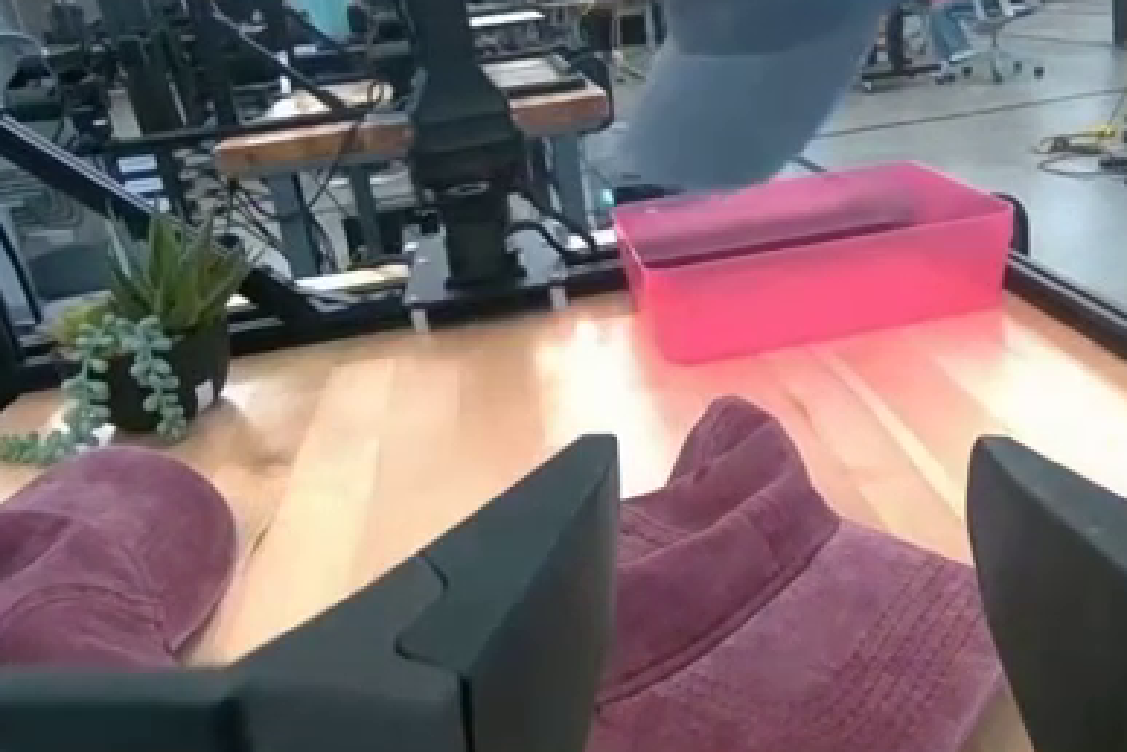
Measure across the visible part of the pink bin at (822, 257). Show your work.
Real size ≈ 24.6 cm
Opposite edges: (634, 288), (1011, 227)
Size in the image = √((1011 − 634)² + (288 − 227)²) = 382 px
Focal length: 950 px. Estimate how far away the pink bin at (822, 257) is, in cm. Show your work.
Distance from the camera = focal length × real size ÷ size in the image = 950 × 24.6 ÷ 382 = 61.2 cm
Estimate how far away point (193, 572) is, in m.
0.413
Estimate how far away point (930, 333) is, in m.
0.608
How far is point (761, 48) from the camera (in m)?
0.493
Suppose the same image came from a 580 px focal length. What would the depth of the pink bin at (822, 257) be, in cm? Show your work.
Distance from the camera = focal length × real size ÷ size in the image = 580 × 24.6 ÷ 382 = 37.4 cm
